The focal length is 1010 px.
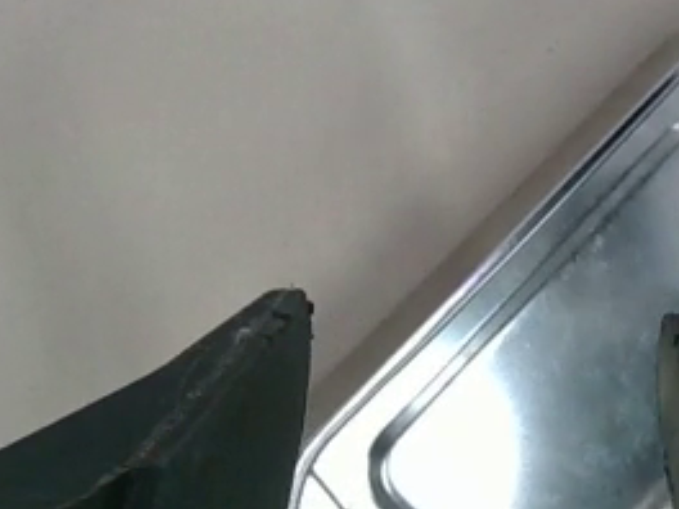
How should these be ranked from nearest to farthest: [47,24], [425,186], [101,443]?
1. [101,443]
2. [47,24]
3. [425,186]

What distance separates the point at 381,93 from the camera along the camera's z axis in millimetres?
300

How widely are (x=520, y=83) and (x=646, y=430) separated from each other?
12.6 centimetres

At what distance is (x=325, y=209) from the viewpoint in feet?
0.969

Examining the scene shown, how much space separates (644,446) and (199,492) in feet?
0.876

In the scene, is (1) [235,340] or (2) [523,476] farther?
(2) [523,476]

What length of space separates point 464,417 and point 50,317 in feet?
0.408

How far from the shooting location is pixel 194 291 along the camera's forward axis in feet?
0.934

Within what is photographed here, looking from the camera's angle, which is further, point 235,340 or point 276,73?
point 276,73

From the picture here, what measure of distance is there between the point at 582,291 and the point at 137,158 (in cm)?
14.6

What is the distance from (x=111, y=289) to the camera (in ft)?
0.910

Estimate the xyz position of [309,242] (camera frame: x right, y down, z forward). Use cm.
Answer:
(-0.8, -0.4, 29.4)

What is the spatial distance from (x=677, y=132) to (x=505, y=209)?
0.240 feet

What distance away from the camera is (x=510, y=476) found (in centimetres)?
31.9

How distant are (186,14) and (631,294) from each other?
0.553ft

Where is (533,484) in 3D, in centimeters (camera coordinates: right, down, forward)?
(6.3, 7.4, 32.2)

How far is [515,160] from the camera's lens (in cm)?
31.5

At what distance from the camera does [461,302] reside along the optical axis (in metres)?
0.287

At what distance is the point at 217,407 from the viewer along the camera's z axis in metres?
0.104

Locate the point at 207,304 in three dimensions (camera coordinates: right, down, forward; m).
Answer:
(-0.036, 0.014, 0.286)

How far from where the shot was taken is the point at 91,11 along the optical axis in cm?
27.2

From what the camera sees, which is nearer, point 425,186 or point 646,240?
point 425,186

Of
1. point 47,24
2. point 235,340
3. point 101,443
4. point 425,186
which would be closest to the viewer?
point 101,443
